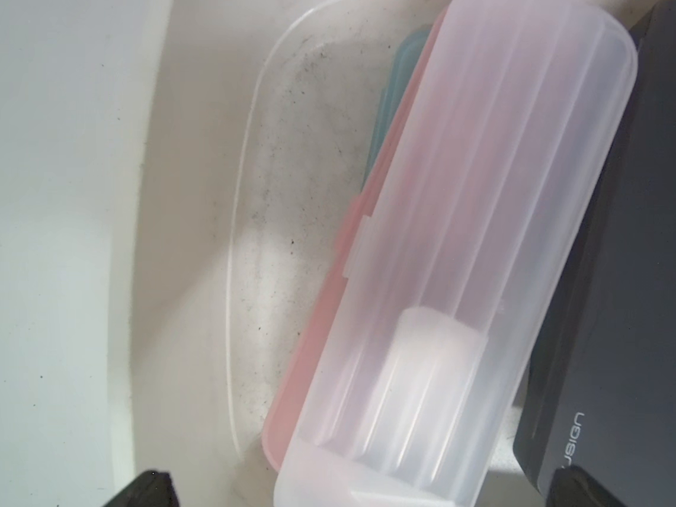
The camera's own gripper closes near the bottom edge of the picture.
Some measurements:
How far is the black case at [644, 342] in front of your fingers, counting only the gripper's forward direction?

65 mm ahead.

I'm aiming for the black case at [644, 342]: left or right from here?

Right.

